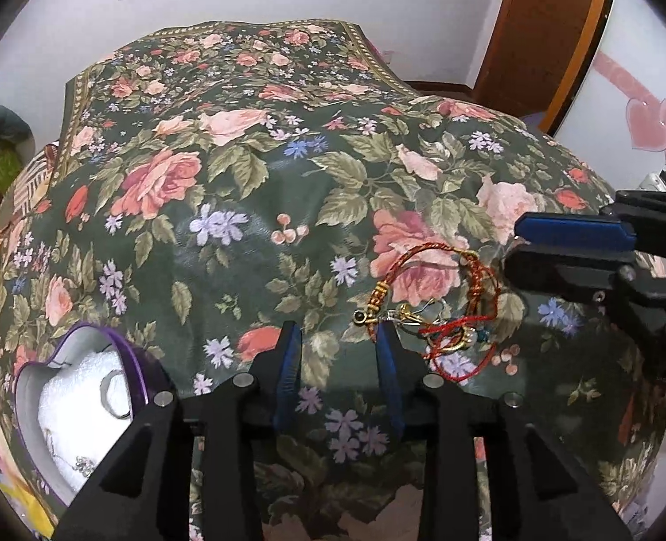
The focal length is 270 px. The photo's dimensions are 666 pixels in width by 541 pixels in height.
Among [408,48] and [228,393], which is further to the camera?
[408,48]

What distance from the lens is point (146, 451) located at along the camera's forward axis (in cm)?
4.6

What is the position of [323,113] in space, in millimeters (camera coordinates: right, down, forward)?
(-8, -123, 188)

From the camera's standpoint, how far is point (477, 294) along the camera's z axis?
129mm

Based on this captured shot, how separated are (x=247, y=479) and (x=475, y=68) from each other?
2.432 meters

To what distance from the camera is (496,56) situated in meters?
1.216

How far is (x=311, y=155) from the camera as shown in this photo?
0.492ft

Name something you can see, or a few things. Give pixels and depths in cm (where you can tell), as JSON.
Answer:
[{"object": "ring", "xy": [112, 392]}, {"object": "floral bedspread", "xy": [261, 206], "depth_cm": 13.2}, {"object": "purple heart-shaped box", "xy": [75, 414]}, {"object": "wooden door", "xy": [544, 42]}]

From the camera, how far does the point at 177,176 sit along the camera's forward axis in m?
0.134

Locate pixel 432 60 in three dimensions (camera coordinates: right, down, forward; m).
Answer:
(0.693, -1.473, 1.400)

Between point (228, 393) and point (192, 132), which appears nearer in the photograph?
point (228, 393)

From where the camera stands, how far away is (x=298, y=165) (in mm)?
147

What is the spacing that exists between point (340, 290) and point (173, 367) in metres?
0.093

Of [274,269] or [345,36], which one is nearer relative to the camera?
[274,269]

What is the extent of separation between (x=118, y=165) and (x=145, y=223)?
0.074 metres

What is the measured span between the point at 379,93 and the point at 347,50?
0.222m

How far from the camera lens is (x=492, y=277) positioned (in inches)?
5.06

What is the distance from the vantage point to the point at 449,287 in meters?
0.136
